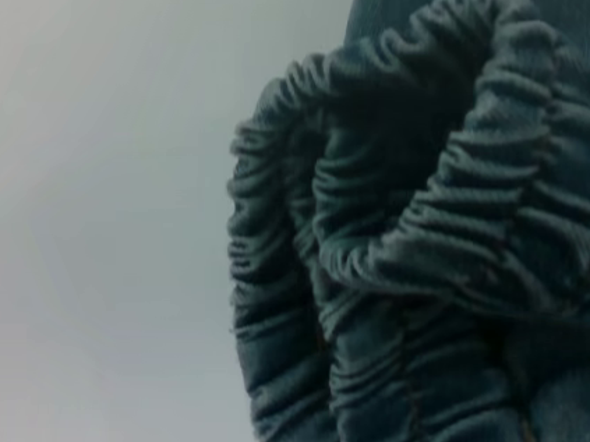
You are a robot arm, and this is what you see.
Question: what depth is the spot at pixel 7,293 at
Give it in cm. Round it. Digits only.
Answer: 23

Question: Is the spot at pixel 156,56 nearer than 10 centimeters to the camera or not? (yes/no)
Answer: no

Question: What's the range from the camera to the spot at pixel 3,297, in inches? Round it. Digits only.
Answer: 9

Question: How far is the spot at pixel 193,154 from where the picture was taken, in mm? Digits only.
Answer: 237

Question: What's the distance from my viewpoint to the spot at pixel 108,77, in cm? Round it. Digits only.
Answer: 24

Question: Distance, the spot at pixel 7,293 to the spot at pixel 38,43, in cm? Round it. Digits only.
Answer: 7

